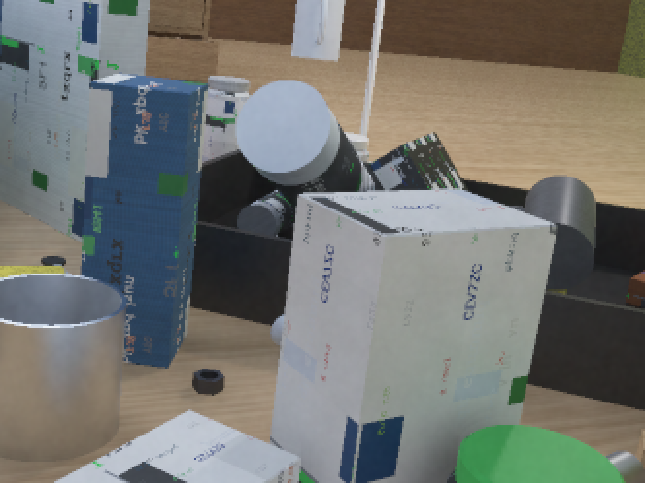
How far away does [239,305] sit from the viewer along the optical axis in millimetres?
746

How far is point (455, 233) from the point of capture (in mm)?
368

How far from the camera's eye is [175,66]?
7.198ft

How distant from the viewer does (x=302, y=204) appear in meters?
0.398

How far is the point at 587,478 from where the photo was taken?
14.34 inches

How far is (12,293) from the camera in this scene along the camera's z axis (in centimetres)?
54.8

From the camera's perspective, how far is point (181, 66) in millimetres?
2200
